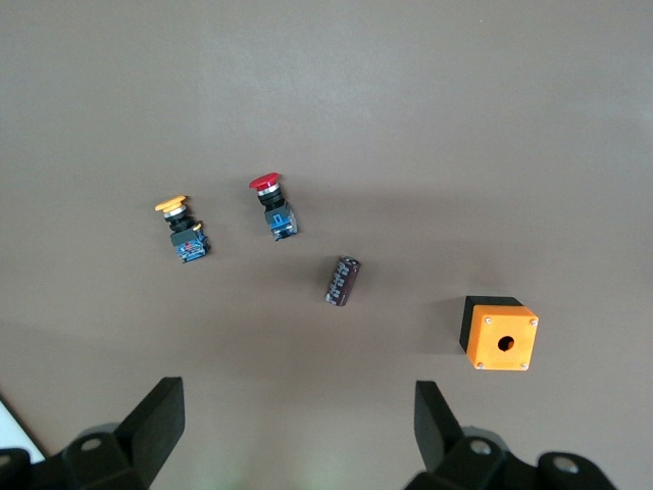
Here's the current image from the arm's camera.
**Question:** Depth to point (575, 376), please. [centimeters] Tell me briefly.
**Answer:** 59.1 centimeters.

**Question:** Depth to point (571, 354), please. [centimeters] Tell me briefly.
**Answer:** 58.1 centimeters.

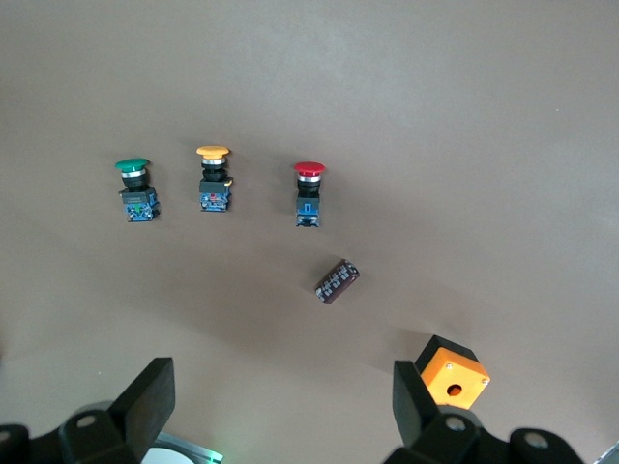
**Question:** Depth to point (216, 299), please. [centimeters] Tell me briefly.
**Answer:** 55.3 centimeters.

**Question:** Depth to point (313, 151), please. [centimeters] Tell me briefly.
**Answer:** 48.0 centimeters.

